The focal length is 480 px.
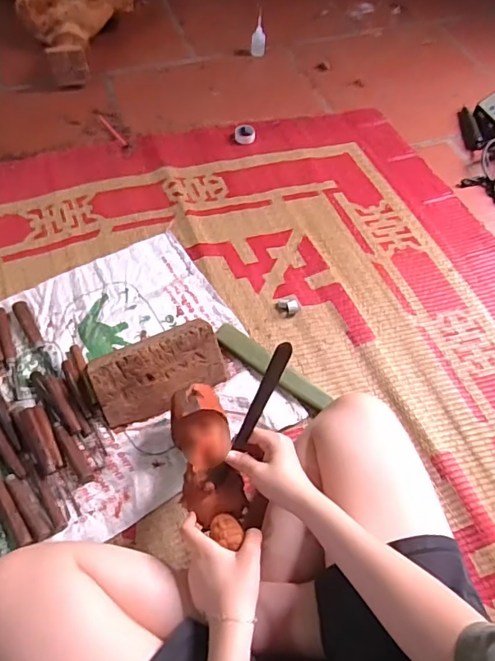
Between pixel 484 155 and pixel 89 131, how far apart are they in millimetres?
933

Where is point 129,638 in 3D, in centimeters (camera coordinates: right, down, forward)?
(-12.2, 31.8, 50.3)

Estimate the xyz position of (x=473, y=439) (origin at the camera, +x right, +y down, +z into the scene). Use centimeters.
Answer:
(37.1, 17.8, 78.9)

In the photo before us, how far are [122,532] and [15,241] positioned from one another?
617 mm

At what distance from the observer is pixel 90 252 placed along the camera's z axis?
3.168 feet

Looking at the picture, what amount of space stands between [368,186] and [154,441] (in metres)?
0.729

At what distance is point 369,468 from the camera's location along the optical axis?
614 millimetres

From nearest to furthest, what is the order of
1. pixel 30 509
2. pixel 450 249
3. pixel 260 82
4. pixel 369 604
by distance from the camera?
pixel 369 604 < pixel 30 509 < pixel 450 249 < pixel 260 82

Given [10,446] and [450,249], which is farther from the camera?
[450,249]

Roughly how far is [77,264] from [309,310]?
45.5 centimetres

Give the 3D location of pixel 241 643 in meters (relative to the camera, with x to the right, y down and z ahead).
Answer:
(-0.006, 0.305, 0.472)

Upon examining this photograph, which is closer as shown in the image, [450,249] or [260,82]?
[450,249]

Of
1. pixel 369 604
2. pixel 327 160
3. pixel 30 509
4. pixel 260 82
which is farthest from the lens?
pixel 260 82

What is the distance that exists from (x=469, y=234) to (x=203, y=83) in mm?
777

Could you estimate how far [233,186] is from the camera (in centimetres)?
108.3

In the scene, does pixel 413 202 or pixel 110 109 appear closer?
pixel 413 202

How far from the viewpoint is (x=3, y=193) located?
3.417 feet

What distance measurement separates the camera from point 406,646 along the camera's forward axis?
0.440 metres

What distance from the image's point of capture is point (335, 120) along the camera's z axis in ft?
3.876

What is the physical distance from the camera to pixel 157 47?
4.407ft

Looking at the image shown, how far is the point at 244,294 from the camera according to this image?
3.027 feet

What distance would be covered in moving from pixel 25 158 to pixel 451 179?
956mm

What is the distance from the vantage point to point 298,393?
811 mm
